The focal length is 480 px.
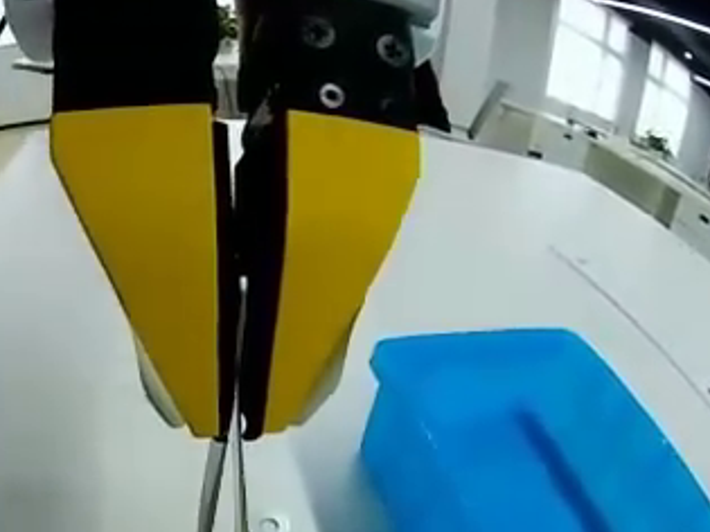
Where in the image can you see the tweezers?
(224, 494)

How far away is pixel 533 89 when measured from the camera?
4.38m

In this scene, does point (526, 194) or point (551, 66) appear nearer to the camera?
point (526, 194)

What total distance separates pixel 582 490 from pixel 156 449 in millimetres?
197

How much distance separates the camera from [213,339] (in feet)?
0.20

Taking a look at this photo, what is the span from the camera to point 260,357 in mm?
68

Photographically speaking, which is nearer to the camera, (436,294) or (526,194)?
(436,294)

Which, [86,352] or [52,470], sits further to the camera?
[86,352]

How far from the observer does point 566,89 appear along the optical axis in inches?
182.13

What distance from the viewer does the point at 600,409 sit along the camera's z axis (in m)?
0.20

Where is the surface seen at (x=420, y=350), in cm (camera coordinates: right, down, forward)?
(2.6, 3.1, 18.1)

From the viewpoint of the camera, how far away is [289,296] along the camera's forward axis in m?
0.07

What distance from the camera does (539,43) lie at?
4171 millimetres

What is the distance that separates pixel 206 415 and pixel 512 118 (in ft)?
14.26

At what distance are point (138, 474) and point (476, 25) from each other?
452.1 centimetres

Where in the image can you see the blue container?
(672, 494)

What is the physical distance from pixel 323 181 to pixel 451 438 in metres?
0.18

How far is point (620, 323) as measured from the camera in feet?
1.26

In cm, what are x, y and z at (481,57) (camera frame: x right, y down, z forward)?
(121.2, -187.5, 391.1)
